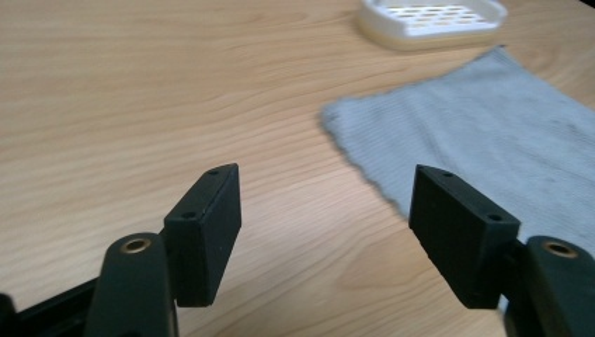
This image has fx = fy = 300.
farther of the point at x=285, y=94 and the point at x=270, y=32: the point at x=270, y=32
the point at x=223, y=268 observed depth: 3 in
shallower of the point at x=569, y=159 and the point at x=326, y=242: the point at x=326, y=242
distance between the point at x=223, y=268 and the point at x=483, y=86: 11 in
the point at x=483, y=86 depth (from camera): 10 in
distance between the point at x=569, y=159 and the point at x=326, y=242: 8 in
